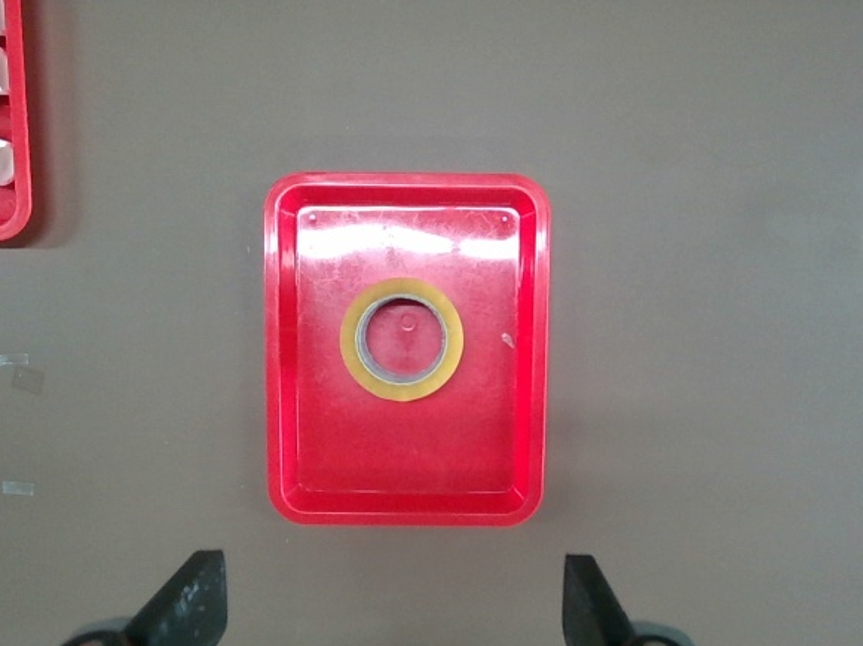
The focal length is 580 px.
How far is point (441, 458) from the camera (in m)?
0.58
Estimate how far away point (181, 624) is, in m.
0.12
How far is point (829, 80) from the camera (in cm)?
54.9
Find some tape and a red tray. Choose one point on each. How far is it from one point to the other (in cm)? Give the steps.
Tape: pixel (394, 386), depth ≈ 52.4 cm
Red tray: pixel (386, 437), depth ≈ 57.5 cm
Gap across the image ≈ 5.4 cm
Depth gap = 57.5 - 52.4 = 5.1 cm
Distance = sqrt(gap across the image^2 + depth gap^2) = sqrt(5.4^2 + 5.1^2) = 7.4 cm
